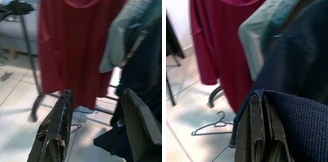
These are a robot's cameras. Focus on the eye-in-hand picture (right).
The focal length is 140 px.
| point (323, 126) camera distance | 61 millimetres. |
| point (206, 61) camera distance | 447 millimetres. |
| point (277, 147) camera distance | 64 millimetres. |
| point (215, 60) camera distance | 448 millimetres. |
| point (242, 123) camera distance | 75 millimetres. |
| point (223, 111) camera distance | 929 millimetres. |
